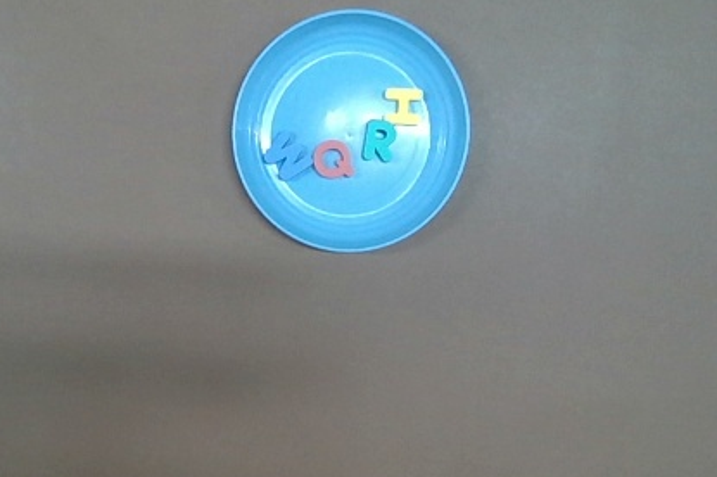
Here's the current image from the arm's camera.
The blue plate has a depth from the camera of 575 mm.
The span of the blue plate from edge to edge is 197 mm.
